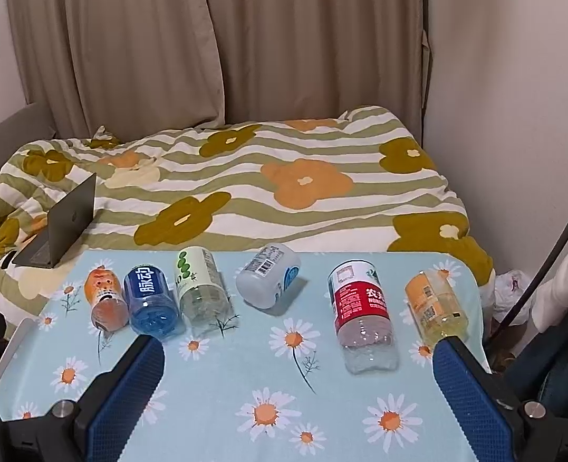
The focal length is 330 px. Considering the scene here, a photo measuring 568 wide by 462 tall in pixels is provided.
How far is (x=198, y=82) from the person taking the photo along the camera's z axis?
1.424 m

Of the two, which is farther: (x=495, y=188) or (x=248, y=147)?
(x=248, y=147)

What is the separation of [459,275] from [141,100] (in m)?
1.665

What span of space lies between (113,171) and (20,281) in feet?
1.937

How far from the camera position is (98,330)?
41.6 centimetres

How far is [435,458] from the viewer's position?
0.245m

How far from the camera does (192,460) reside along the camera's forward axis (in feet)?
0.885

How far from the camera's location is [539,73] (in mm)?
563

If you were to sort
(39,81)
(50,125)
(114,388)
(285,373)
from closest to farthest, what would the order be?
(114,388) < (285,373) < (39,81) < (50,125)

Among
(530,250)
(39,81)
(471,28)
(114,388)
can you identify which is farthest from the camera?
(39,81)

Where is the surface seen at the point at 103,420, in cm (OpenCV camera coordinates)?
(-4.8, 4.8, 6.5)

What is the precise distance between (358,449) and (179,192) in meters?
0.993

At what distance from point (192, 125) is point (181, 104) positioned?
0.408 feet

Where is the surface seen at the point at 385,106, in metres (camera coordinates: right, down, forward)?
(0.518, -0.651, 1.543)

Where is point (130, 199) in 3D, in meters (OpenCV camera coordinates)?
(-0.553, -0.117, 1.076)

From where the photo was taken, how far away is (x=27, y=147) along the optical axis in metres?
1.122

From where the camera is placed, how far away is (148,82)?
143.9cm

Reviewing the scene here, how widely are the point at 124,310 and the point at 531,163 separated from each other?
96.7 cm

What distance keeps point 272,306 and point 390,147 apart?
3.055 feet

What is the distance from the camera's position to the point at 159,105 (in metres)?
1.517

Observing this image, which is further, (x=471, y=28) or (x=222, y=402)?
(x=471, y=28)

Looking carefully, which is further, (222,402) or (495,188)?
(495,188)

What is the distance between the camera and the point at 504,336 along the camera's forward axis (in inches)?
30.21
